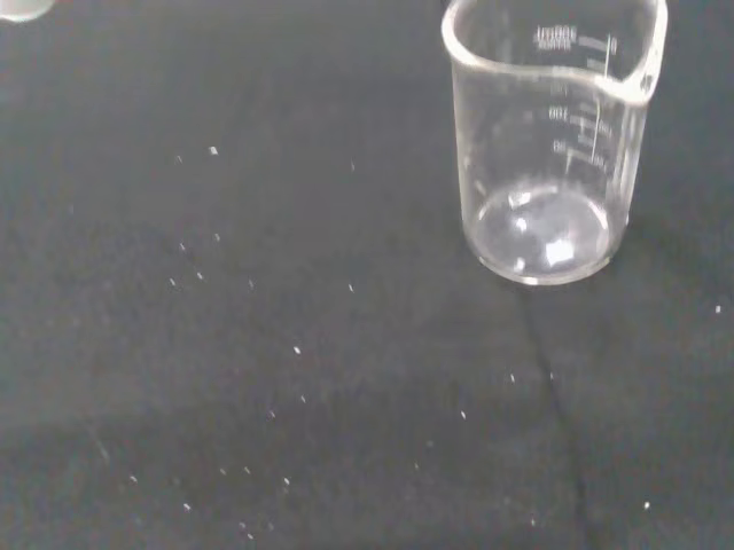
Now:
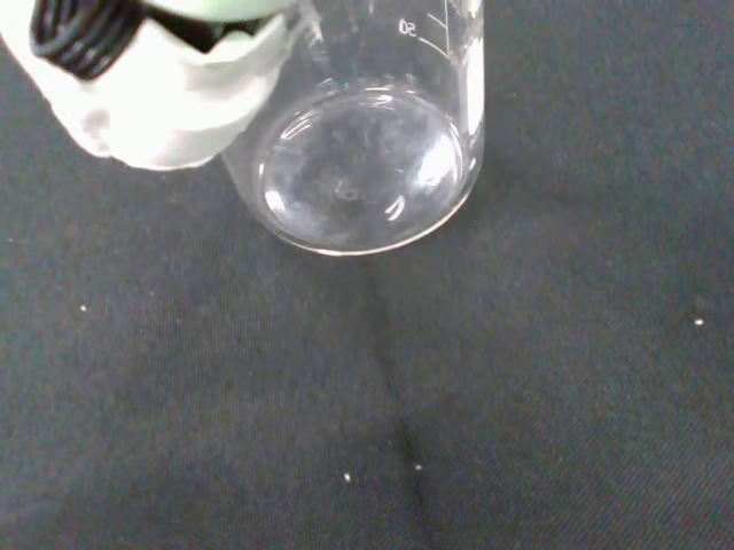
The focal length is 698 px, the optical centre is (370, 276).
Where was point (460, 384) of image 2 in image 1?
[575, 337]
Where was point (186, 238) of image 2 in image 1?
[404, 248]
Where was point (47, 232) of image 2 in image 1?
[321, 241]
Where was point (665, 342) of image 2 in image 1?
[699, 318]
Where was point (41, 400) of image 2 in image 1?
[335, 334]
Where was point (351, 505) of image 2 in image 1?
[514, 395]
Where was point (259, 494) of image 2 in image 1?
[463, 387]
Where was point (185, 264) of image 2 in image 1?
[406, 263]
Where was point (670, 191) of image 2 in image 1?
[710, 230]
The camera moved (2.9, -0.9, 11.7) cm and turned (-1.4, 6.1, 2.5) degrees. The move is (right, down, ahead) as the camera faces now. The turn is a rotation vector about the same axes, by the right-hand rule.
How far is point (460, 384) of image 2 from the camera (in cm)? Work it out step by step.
Same point in image 1: (575, 337)
Lens distortion: small
With the camera's turn undone = (575, 337) rotated by (1.4, -6.1, -2.5) degrees = (498, 311)
Shift in y = 311 − 384 = -73 px
Pixels from centre = 311 − 276 = 35 px
Depth = (focal length × move down − pixels from centre × move ahead) ÷ shift = (698 × (-0.9) − 35 × 11.7) ÷ (-73) = (-628.2 − 409.5) ÷ (-73) = -1037.7 ÷ (-73) = 14.2 cm
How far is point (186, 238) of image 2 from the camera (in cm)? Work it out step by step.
Same point in image 1: (404, 248)
Lens distortion: small
With the camera's turn undone = (404, 248) rotated by (1.4, -6.1, -2.5) degrees = (328, 231)
Shift in x = 328 − 186 = 142 px
Pixels from centre = 328 − 370 = -42 px
Depth = (focal length × move right − pixels from centre × move ahead) ÷ shift = (698 × 2.9 − (-42) × 11.7) ÷ 142 = (2024.2 − (-491.4)) ÷ 142 = 2515.6 ÷ 142 = 17.7 cm
